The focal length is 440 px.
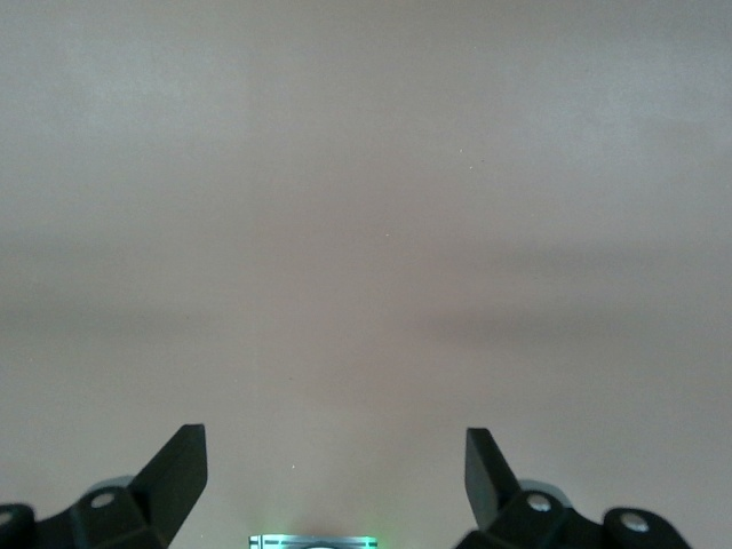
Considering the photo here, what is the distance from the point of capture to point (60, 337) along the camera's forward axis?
577mm

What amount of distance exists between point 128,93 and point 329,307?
34.1cm

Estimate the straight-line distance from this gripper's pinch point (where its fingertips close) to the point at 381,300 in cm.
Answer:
41.0

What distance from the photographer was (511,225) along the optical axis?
549 millimetres

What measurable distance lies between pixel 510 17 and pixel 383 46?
14.3 cm

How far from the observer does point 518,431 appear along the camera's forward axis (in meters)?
0.63

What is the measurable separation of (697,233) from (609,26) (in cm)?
27.7

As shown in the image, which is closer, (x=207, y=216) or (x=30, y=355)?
(x=207, y=216)

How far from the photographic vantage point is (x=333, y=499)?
0.66 metres

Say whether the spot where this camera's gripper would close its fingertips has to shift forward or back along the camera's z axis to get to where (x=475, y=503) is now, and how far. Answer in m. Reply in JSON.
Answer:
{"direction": "back", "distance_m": 0.028}

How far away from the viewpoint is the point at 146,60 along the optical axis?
489 millimetres

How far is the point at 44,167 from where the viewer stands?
1.700ft

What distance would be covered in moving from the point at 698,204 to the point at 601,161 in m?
0.14

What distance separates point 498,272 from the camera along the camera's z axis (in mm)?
565

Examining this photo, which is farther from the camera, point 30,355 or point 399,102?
point 30,355

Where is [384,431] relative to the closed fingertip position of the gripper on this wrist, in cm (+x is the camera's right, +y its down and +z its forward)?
(3.3, 16.1, 46.3)

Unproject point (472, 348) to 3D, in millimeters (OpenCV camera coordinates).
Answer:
(139, 97, 593)

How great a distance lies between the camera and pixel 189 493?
0.444ft

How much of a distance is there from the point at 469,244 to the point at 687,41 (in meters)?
0.33

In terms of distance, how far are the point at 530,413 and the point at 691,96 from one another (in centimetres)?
44.3

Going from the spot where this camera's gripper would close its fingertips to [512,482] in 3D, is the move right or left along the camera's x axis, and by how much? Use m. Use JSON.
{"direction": "right", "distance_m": 0.049}

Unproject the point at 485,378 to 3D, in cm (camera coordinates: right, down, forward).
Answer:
(16.0, 13.9, 60.6)

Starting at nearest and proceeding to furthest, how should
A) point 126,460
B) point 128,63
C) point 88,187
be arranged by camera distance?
point 128,63 < point 88,187 < point 126,460

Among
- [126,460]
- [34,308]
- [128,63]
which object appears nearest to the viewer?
[128,63]

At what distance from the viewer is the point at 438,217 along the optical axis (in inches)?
21.43

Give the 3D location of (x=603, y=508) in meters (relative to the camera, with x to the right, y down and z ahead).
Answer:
(0.359, 0.355, 0.670)

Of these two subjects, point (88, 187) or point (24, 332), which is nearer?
point (88, 187)
